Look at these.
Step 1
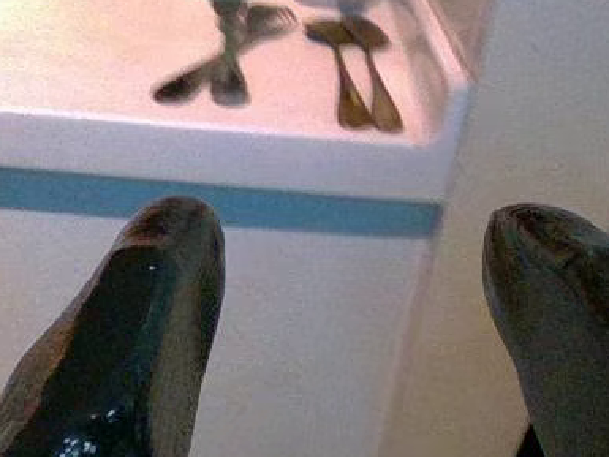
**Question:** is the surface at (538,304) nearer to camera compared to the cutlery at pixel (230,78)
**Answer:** Yes.

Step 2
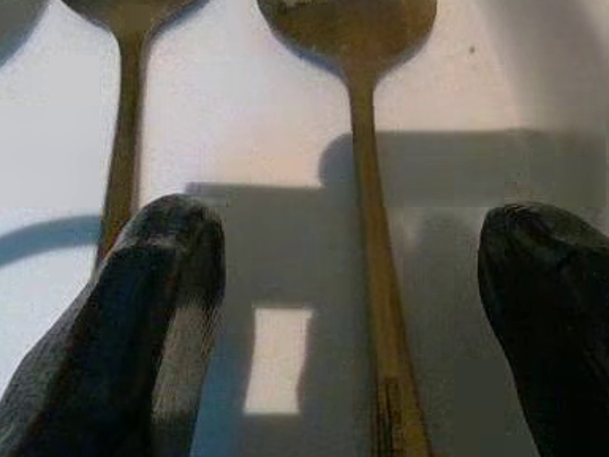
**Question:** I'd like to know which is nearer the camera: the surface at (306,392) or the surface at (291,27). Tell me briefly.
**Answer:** Looks like the surface at (306,392).

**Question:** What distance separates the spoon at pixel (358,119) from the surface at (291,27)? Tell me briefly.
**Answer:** The distance is about 27 mm.

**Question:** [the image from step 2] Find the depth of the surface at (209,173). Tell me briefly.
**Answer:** It's about 124 mm away.

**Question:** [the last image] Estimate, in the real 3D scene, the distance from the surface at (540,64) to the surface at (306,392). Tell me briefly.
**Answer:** Estimated: 80 mm.

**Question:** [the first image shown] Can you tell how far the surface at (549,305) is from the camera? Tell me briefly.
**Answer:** Estimated at 82 mm.

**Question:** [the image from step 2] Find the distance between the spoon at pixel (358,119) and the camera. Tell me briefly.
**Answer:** 127 mm, roughly.

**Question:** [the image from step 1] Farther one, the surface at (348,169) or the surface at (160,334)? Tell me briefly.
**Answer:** The surface at (348,169) is deeper.

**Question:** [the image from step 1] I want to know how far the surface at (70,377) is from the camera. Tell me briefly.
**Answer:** 62 mm.

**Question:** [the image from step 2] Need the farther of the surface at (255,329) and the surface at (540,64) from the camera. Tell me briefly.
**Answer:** Looks like the surface at (540,64).

